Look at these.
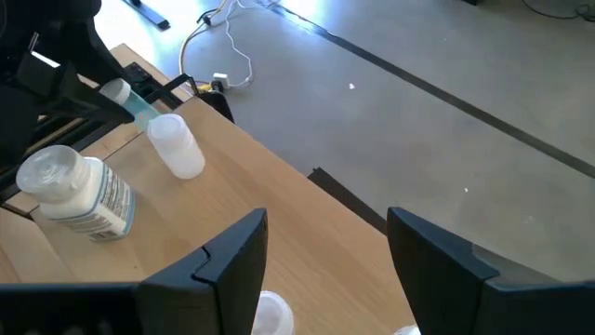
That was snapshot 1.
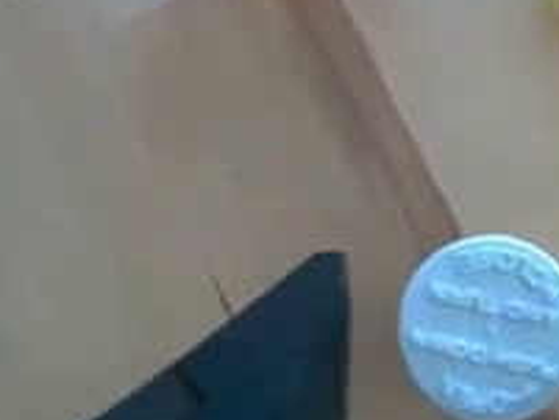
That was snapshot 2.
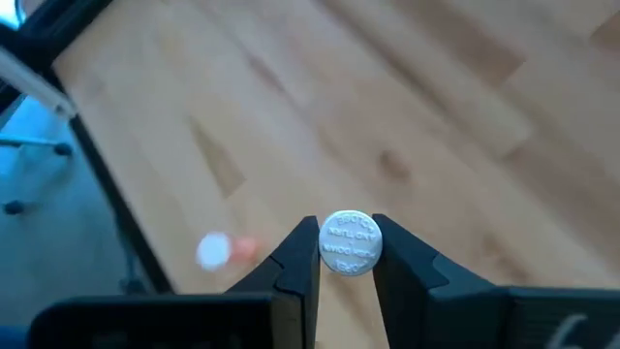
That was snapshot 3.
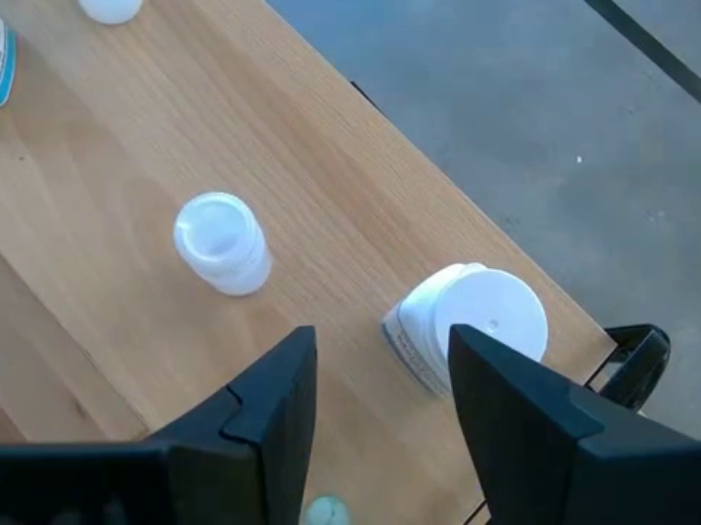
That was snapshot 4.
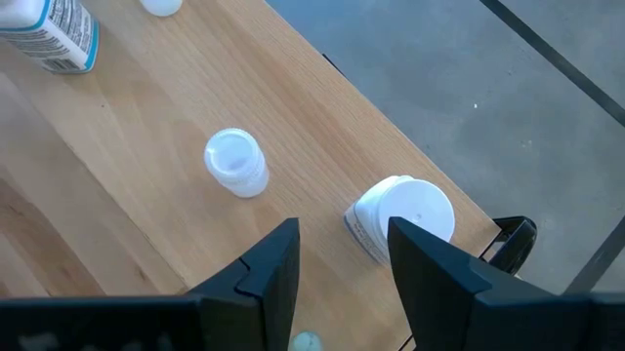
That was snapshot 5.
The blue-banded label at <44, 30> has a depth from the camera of 0.2 metres.
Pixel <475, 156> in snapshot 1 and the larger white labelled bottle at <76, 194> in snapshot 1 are 1.6 metres apart.
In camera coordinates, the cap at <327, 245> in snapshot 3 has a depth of 0.1 metres.
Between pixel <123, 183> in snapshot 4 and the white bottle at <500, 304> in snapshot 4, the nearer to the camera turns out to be the white bottle at <500, 304> in snapshot 4.
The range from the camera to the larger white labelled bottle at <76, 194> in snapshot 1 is 0.2 metres.
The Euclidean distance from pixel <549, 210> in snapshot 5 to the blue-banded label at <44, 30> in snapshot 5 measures 1.6 metres.
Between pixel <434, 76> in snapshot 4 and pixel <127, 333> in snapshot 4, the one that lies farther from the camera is pixel <434, 76> in snapshot 4.
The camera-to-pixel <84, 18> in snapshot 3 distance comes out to 0.4 metres.
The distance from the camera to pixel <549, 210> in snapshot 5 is 1.3 metres.
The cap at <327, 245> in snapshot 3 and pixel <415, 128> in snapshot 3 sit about 0.2 metres from each other.
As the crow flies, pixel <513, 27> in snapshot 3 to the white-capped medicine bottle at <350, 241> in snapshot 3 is 0.3 metres.
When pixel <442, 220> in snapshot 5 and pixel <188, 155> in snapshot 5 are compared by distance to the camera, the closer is pixel <442, 220> in snapshot 5.
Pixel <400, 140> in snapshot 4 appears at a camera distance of 0.3 metres.
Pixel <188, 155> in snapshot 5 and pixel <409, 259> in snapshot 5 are 0.2 metres apart.
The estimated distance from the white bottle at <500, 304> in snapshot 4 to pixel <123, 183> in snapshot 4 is 0.2 metres.
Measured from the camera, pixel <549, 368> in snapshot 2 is 0.1 metres away.
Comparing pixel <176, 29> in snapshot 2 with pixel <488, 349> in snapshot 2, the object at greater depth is pixel <176, 29> in snapshot 2.
